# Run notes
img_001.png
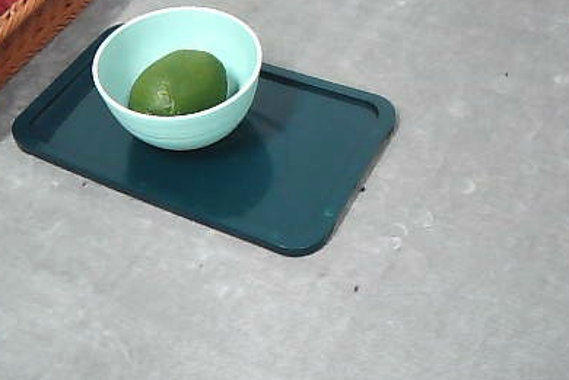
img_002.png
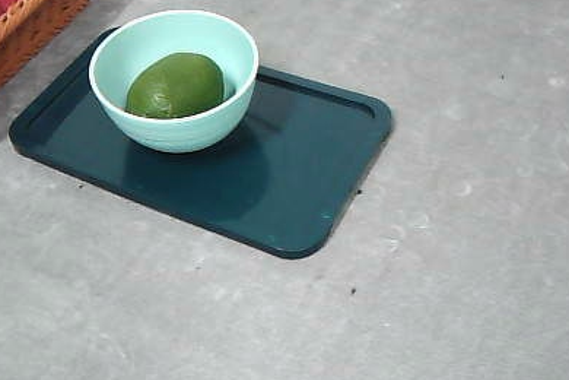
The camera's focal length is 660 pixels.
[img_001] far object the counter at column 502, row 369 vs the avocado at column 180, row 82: the avocado
